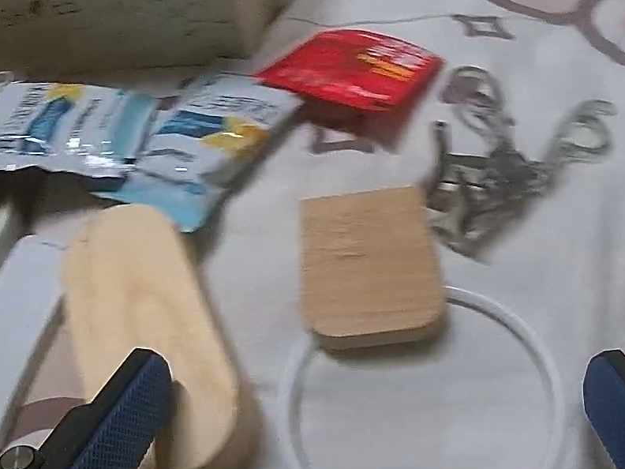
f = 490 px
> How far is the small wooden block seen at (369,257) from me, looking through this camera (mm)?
148 mm, roughly.
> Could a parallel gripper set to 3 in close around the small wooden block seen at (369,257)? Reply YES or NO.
YES
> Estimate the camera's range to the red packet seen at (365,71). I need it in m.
The red packet seen at (365,71) sits about 0.199 m away.
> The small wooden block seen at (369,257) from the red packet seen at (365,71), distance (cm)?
They're about 8.9 cm apart.
